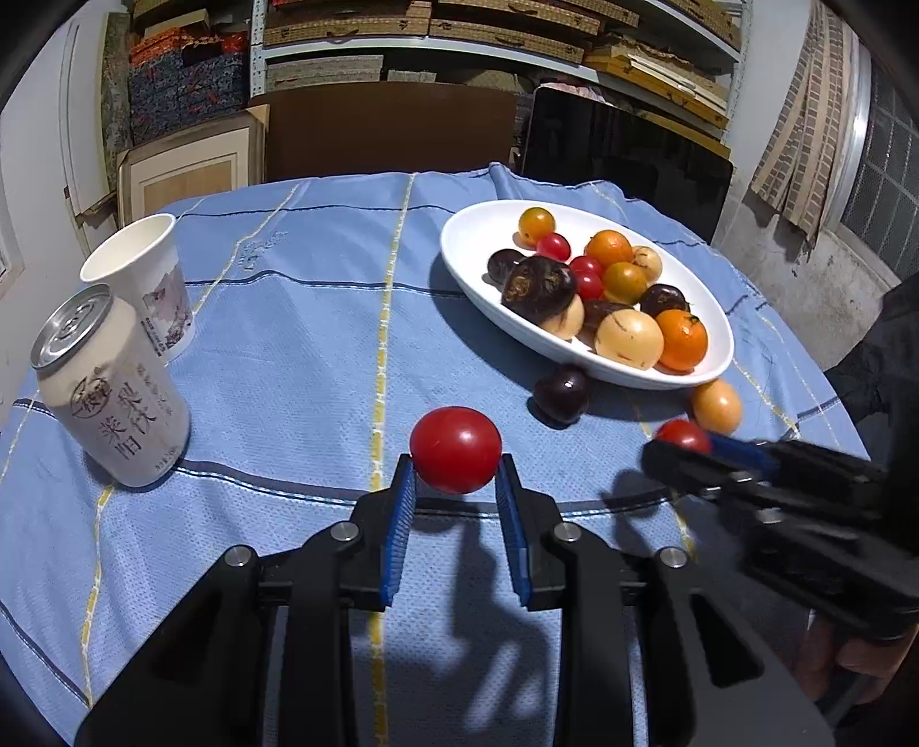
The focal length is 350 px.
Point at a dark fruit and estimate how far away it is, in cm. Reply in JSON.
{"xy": [540, 286], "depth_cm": 18.4}
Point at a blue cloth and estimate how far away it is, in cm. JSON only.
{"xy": [275, 377], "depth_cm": 18.6}
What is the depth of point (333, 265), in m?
0.27
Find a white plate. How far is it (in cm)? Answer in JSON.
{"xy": [483, 229], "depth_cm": 30.0}
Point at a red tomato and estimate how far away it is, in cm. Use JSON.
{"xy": [454, 445], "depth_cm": 10.9}
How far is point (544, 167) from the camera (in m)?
1.01
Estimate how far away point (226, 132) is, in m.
0.75
